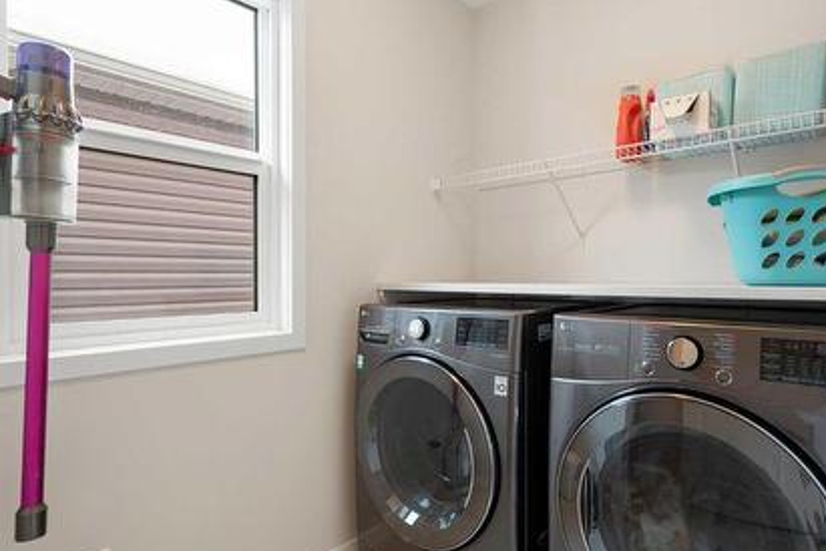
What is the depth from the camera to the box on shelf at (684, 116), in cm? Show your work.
Opposite edges: (649, 116), (711, 116)
Physical span parallel to the image plane: about 19.4 cm
Apparent span = 711 - 649 = 62 px
Focal length: about 460 px
Depth = focal length * physical span / apparent span = 460 * 19.4 / 62 = 143.9 cm
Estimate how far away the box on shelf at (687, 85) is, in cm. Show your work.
Opposite edges: (655, 96), (733, 96)
Physical span parallel to the image plane: about 24.5 cm
Apparent span = 733 - 655 = 78 px
Depth = focal length * physical span / apparent span = 460 * 24.5 / 78 = 144.5 cm
